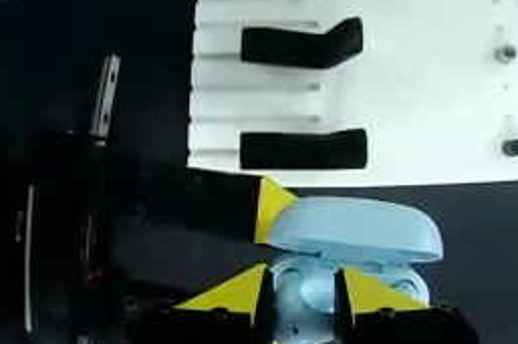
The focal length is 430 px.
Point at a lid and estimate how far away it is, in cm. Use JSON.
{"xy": [339, 230], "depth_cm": 10.8}
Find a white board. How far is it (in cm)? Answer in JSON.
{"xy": [434, 95], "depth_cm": 25.6}
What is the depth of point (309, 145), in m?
0.228
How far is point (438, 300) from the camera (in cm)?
24.2
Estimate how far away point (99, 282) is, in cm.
12.5
